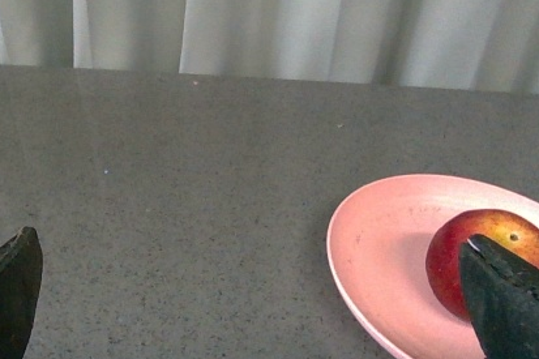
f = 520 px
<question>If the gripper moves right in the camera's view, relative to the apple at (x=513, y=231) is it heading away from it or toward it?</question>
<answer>toward it</answer>
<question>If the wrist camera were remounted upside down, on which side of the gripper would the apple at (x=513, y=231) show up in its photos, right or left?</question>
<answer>left</answer>
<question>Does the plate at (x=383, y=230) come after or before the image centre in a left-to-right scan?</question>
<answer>after</answer>
